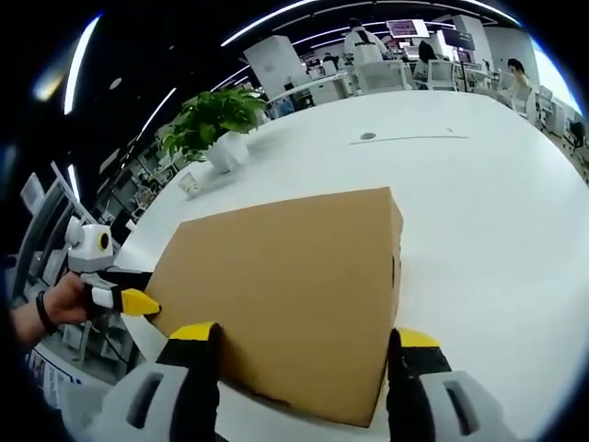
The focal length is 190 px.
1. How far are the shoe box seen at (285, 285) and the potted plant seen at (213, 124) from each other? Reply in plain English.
The shoe box seen at (285, 285) and the potted plant seen at (213, 124) are 0.569 metres apart.
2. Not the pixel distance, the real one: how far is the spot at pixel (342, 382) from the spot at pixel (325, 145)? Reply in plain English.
A string stretched from the spot at pixel (342, 382) to the spot at pixel (325, 145) would measure 0.490 metres.
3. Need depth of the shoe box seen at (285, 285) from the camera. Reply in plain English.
The range from the camera to the shoe box seen at (285, 285) is 0.113 metres.
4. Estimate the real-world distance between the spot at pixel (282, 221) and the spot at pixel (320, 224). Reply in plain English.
The distance of the spot at pixel (282, 221) from the spot at pixel (320, 224) is about 0.034 metres.
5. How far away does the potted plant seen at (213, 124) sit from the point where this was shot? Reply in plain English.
The camera depth at the potted plant seen at (213, 124) is 0.465 metres.
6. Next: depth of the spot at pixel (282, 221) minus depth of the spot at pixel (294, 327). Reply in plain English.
The camera's distance to the spot at pixel (282, 221) is greater than its distance to the spot at pixel (294, 327) by 0.061 metres.
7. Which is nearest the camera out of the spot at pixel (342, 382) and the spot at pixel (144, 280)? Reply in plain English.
Looking at the spot at pixel (342, 382) and the spot at pixel (144, 280), the camera sits closer to the spot at pixel (342, 382).
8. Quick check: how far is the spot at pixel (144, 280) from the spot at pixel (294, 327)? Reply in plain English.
The spot at pixel (294, 327) lies at a distance from the spot at pixel (144, 280) of about 0.273 metres.
